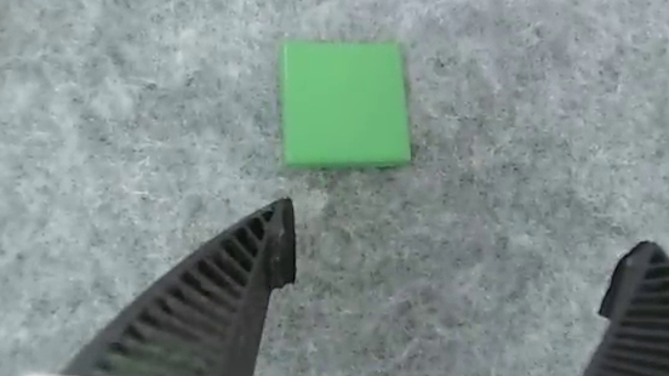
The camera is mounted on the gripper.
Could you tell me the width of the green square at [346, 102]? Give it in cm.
About 3.7 centimeters.

